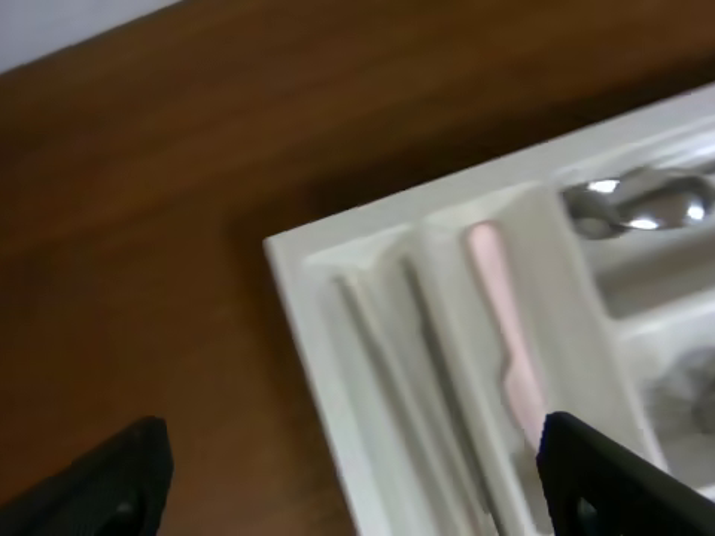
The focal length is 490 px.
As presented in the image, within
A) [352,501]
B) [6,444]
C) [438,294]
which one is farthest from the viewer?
[6,444]

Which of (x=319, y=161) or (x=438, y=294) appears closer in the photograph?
(x=438, y=294)

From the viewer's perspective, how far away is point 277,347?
1.142ft

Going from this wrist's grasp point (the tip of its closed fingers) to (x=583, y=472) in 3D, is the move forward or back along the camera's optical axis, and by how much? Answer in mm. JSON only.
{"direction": "back", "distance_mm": 18}

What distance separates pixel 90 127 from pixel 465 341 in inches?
13.16

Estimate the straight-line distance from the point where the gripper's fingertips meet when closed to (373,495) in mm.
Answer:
212

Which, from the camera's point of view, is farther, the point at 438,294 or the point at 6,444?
the point at 6,444

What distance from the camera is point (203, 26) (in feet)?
1.267

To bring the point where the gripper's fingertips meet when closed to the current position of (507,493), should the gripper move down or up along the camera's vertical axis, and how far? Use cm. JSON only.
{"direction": "down", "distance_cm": 10.3}

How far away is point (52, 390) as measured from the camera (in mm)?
359

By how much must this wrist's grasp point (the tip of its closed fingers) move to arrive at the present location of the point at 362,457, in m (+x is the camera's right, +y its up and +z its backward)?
(0.004, -0.079, -0.191)

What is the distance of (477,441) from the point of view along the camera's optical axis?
31.6 cm

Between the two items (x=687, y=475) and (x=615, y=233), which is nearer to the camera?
(x=687, y=475)

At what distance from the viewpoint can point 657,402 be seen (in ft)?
1.041

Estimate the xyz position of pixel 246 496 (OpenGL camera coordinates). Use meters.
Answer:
(-0.078, -0.160, -0.337)

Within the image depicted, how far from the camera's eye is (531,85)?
14.03 inches

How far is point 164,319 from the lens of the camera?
1.176 feet

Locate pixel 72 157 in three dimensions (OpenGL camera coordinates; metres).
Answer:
(-0.226, 0.088, -0.382)

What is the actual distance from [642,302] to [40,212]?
1.450 feet

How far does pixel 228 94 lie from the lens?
37.7cm

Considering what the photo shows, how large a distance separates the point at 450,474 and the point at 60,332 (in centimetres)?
30.4

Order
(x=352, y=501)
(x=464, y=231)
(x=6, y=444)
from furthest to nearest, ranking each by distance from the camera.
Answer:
1. (x=6, y=444)
2. (x=464, y=231)
3. (x=352, y=501)

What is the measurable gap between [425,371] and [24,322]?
1.001ft

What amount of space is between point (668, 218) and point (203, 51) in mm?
364

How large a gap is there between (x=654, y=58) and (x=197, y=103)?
1.132 ft

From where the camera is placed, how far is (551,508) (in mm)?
90

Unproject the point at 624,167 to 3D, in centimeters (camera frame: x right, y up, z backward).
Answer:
(17.4, 6.6, -31.3)
